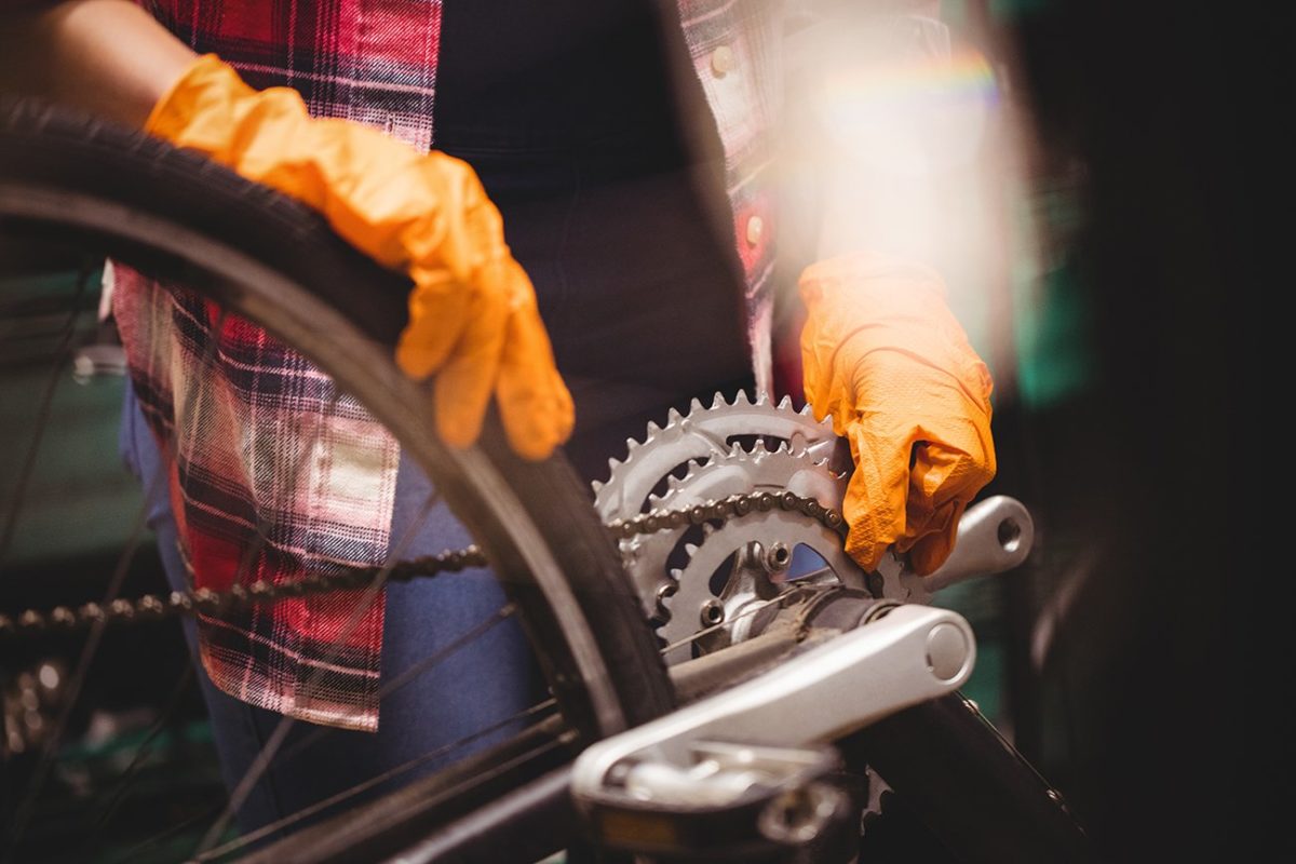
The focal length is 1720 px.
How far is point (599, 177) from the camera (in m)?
0.890
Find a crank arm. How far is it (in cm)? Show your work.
Pixel: (770, 731)
Edge pixels: (591, 820), (968, 634)
Apparent size = √((968 − 591)² + (820 − 634)²) = 420 px
True size ≈ 16.7 cm
Depth = focal length × true size ÷ apparent size = 1720 × 16.7 ÷ 420 = 68.4 cm
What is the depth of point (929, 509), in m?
0.895
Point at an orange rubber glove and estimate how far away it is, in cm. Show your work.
Pixel: (397, 233)
Edge pixels: (200, 58), (569, 413)
Apparent size = √((569 − 200)² + (413 − 58)²) = 512 px
True size ≈ 19.3 cm
Depth = focal length × true size ÷ apparent size = 1720 × 19.3 ÷ 512 = 64.8 cm
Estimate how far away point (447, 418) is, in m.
0.650
